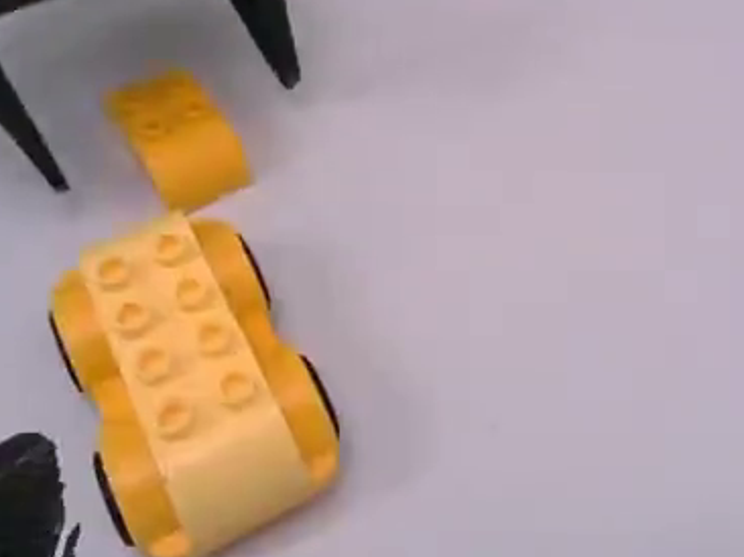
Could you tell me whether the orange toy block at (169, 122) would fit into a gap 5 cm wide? Yes
